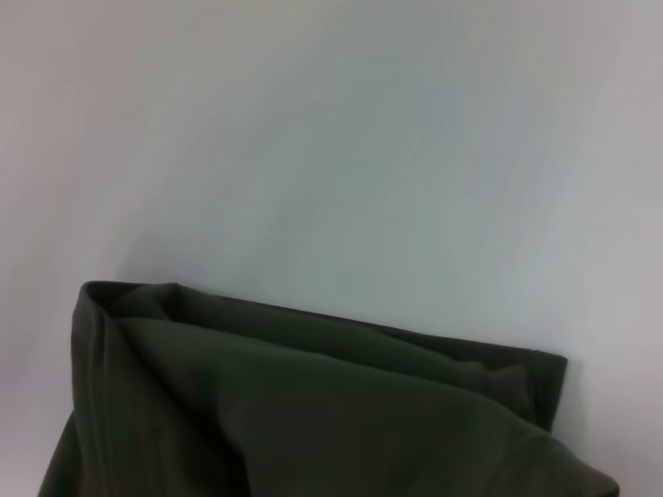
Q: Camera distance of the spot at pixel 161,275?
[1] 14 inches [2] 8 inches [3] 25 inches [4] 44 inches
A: 1
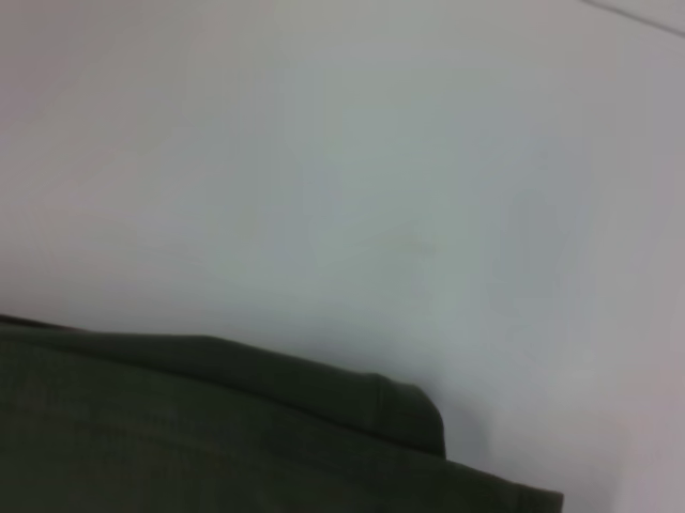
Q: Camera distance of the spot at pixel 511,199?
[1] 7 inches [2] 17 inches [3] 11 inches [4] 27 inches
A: 3
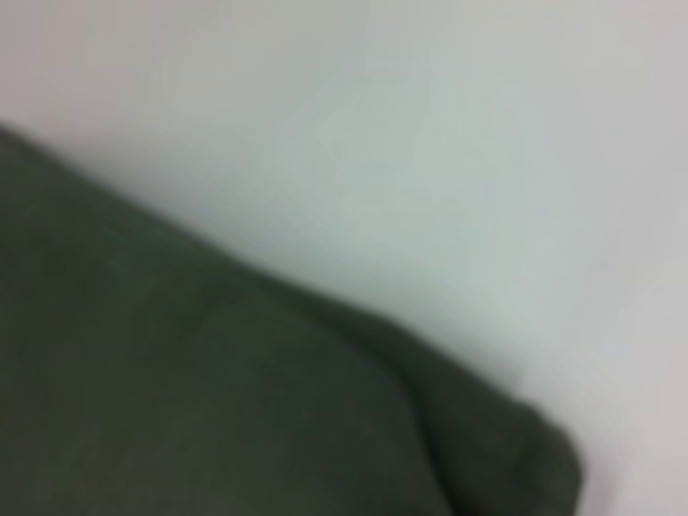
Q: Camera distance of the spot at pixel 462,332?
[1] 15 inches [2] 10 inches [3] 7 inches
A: 2
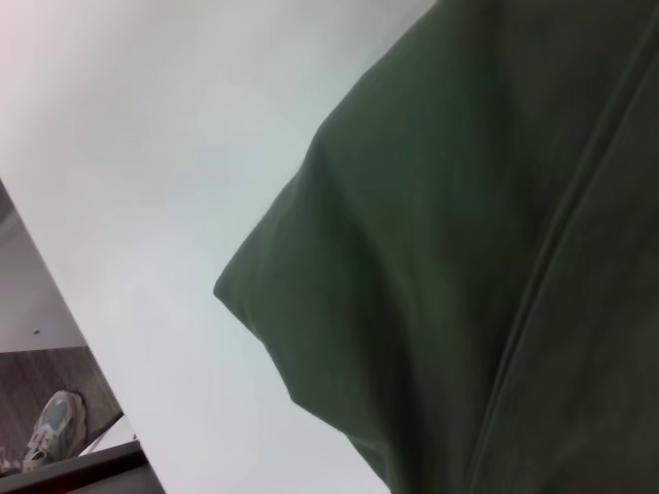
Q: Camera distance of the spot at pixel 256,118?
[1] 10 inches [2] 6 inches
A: 1
